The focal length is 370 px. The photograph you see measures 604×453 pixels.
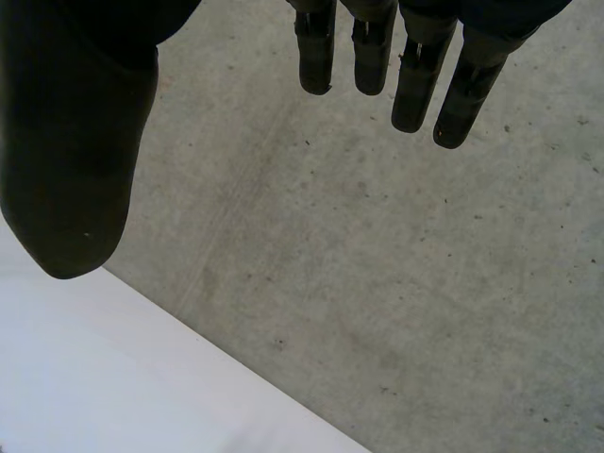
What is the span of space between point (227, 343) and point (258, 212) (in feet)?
0.851

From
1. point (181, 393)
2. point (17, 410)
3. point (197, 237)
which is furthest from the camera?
point (197, 237)

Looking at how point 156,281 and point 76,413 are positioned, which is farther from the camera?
point 156,281

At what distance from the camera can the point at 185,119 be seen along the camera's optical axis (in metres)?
0.744

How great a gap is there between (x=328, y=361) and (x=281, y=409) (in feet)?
0.374

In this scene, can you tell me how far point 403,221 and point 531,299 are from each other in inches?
9.34

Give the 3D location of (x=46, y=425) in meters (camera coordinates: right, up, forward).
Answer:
(-0.287, -0.230, 0.419)

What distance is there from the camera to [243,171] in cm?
71.4

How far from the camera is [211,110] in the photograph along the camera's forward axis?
0.731 metres

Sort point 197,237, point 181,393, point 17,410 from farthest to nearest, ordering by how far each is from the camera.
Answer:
point 197,237, point 181,393, point 17,410

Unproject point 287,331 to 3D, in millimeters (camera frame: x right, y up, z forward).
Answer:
(-21, -201, 688)

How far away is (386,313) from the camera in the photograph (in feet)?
2.122

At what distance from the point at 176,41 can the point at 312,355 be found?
675mm

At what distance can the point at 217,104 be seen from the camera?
72.8cm

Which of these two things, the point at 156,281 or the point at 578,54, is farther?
the point at 156,281

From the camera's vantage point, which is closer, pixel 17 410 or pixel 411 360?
pixel 17 410

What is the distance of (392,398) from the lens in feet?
2.107

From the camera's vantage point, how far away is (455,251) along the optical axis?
622mm

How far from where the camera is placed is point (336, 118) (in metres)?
0.673

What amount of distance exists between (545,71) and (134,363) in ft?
2.625

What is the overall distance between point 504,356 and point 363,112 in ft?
1.550

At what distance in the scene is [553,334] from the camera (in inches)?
23.03

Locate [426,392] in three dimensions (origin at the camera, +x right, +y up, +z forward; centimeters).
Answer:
(21.7, -28.8, 62.9)
